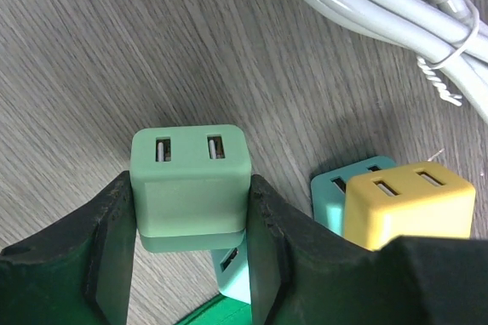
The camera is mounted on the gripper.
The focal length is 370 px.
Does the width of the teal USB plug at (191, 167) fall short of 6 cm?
Yep.
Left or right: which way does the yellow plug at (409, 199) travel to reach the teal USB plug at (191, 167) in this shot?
Left.
